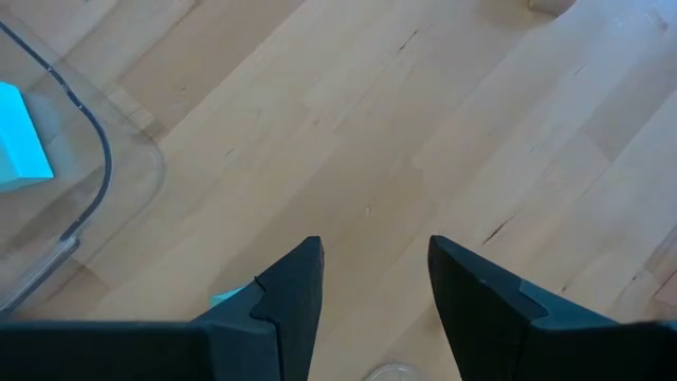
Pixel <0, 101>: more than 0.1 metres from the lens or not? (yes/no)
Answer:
Yes.
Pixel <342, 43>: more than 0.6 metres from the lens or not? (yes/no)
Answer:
No.
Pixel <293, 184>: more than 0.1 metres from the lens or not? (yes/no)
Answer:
Yes.
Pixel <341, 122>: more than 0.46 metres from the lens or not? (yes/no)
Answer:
No.
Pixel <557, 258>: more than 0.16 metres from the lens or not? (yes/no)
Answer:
Yes.
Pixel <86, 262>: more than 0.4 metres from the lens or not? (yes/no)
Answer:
No.
